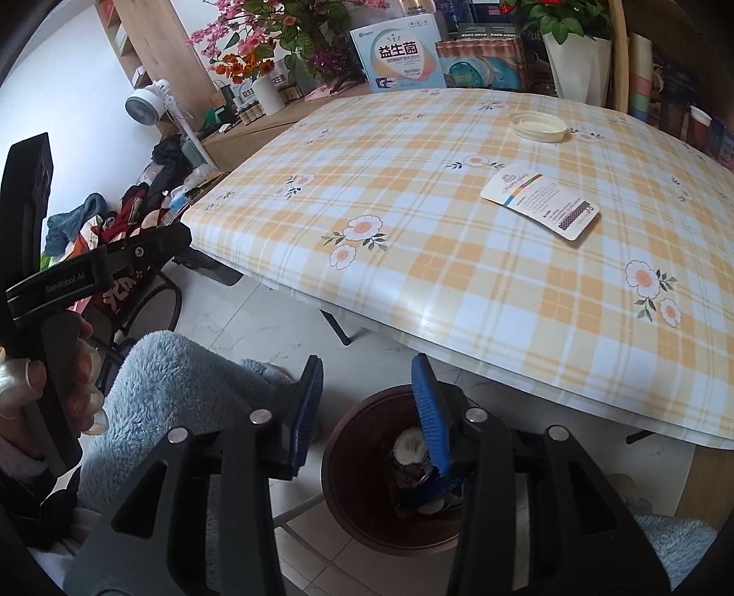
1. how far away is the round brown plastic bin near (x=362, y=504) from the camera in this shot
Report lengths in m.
The camera is 0.357 m from the round brown plastic bin near (x=362, y=504).
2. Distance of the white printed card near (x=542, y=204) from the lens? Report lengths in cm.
Maybe 20.6 cm.
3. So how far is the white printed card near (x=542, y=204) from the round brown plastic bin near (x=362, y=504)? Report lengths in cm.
The distance is about 46.8 cm.
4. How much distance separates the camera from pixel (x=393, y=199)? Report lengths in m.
It's roughly 0.285 m from the lens.
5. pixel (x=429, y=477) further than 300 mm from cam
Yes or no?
yes
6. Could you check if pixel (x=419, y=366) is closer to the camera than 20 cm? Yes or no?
yes
